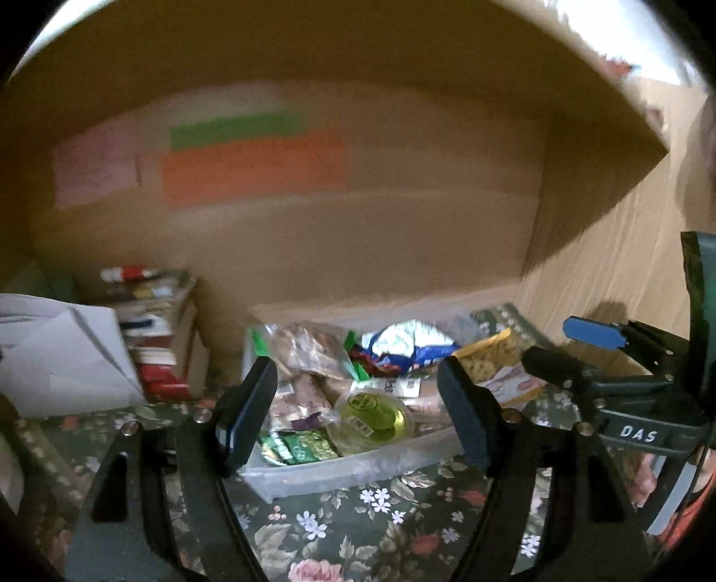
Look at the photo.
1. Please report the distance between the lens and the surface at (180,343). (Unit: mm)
242 millimeters.
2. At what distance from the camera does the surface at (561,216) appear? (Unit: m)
0.322 meters.
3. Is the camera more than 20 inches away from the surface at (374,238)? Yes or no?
No.
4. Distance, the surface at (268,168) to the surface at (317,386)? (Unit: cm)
21.7 centimeters.
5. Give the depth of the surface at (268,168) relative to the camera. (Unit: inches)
10.0 inches.
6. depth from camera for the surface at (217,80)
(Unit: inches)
7.4 inches.
